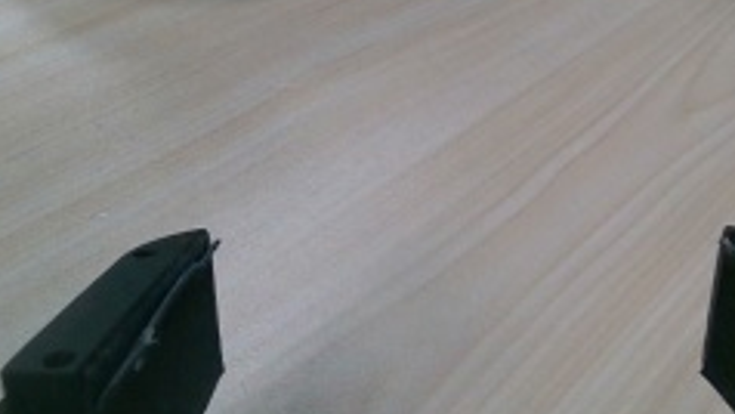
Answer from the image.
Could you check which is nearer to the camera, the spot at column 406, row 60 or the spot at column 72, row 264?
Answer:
the spot at column 72, row 264
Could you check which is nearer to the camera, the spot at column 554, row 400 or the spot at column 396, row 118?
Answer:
the spot at column 554, row 400
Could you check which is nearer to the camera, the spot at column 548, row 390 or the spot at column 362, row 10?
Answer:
the spot at column 548, row 390
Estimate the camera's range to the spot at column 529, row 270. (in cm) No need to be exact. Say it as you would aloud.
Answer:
seventeen centimetres
